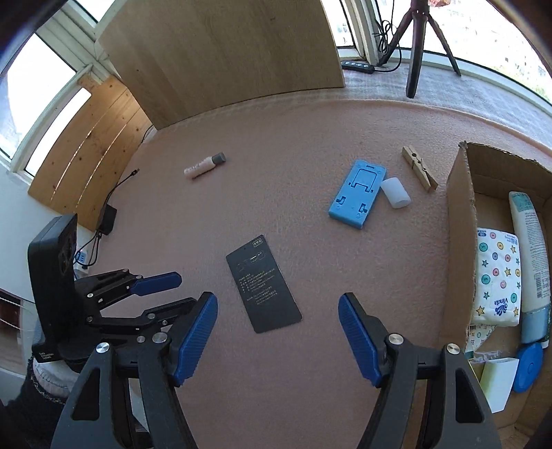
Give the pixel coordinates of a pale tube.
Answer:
(528, 249)

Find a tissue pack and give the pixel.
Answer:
[498,276]

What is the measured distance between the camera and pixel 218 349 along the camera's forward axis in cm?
19.9

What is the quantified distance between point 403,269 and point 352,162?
5.11 inches

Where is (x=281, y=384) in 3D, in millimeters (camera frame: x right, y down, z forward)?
(4, 132, 163)

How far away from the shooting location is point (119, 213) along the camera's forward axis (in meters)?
0.417

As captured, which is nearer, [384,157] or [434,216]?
[434,216]

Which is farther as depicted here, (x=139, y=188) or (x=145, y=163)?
(x=145, y=163)

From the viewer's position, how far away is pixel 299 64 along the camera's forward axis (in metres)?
0.269

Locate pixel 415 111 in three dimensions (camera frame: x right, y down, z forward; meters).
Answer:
(0.193, -0.178, 0.210)

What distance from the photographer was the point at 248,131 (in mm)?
317

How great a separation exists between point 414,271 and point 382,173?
10.5 cm

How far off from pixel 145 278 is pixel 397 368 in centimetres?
22.9

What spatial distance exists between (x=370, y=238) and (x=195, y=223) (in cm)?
22.3

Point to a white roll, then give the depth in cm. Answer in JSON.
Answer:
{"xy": [395, 191], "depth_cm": 17.7}

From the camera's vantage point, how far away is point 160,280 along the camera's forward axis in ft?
0.663

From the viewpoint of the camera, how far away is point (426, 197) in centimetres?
17.2

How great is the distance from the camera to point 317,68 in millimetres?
265

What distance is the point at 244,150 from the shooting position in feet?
0.979

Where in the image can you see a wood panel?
(224, 51)

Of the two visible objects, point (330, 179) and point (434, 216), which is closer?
point (434, 216)

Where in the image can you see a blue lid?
(528, 365)

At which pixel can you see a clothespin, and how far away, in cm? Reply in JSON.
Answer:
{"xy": [419, 168], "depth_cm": 17.4}
